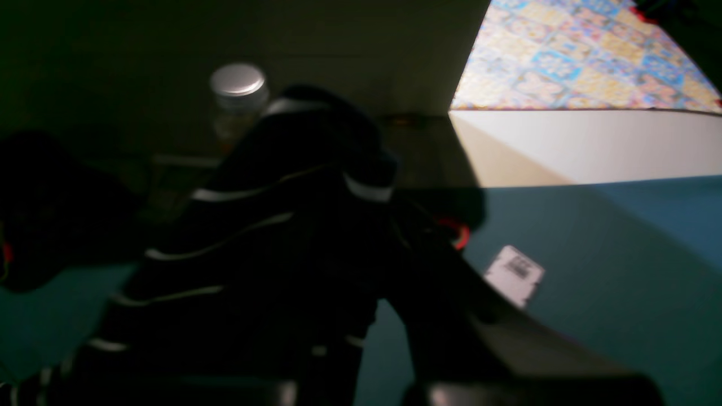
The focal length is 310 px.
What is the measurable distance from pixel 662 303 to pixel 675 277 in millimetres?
48

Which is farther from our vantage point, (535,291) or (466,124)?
(466,124)

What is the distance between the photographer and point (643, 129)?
1.715ft

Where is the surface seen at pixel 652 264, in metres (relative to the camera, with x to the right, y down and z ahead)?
(0.348, 0.073, 0.365)

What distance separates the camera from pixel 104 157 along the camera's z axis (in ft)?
1.220

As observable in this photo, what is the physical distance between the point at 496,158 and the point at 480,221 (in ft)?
0.398

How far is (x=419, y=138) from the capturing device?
437 millimetres

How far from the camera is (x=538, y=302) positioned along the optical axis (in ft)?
1.047

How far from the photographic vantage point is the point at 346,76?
397 mm

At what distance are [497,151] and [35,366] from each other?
54.7 centimetres

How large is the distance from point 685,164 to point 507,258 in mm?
403

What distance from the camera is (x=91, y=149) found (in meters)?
0.375

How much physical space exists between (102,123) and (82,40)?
0.332 feet

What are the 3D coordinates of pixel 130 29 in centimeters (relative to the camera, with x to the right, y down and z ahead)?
(-23.7, -17.9, 31.3)

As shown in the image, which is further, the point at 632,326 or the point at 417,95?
the point at 417,95

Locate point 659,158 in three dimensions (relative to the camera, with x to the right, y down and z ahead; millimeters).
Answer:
(470, -71, 481)

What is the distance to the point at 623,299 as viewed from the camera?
0.334 m

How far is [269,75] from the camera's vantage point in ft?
1.240

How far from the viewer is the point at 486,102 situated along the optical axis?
0.510m

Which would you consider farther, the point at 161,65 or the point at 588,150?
the point at 588,150

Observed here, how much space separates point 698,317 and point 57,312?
2.111ft
